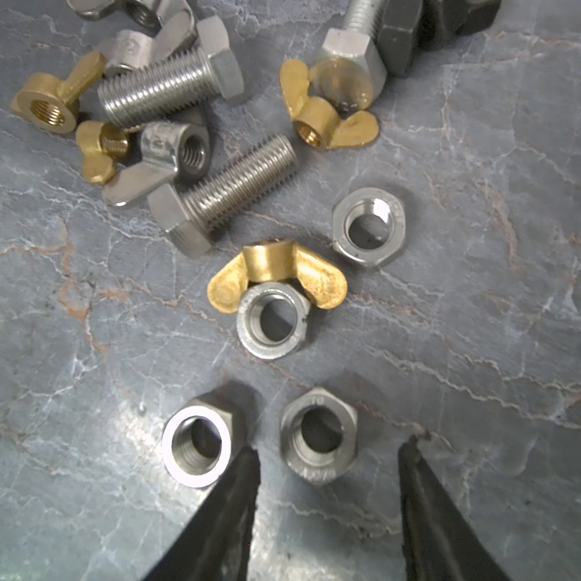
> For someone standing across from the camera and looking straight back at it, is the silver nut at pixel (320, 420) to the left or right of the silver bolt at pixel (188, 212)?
left
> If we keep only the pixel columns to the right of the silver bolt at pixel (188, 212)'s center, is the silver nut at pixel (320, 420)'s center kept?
yes
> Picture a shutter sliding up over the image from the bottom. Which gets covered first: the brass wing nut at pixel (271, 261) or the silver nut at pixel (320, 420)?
the silver nut
